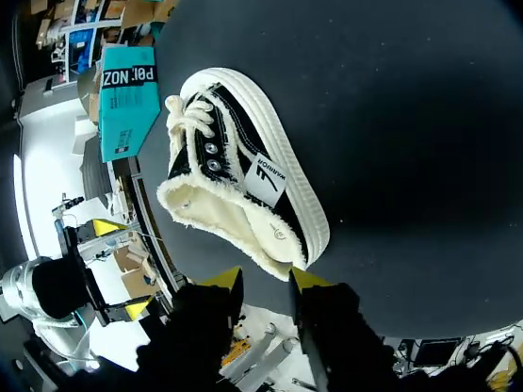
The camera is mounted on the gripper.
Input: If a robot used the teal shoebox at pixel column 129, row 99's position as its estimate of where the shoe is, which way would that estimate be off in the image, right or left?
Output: left
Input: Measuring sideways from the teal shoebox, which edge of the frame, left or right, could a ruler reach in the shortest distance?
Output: left
